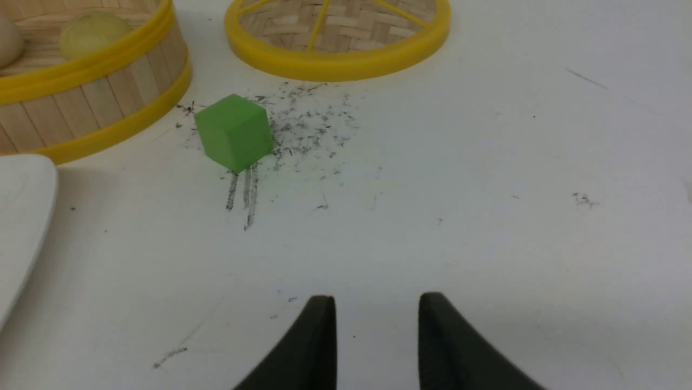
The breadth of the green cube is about 2.0 in.
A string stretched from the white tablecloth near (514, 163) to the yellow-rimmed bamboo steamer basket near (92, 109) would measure 11.3 in.
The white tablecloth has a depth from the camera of 13.0 in.
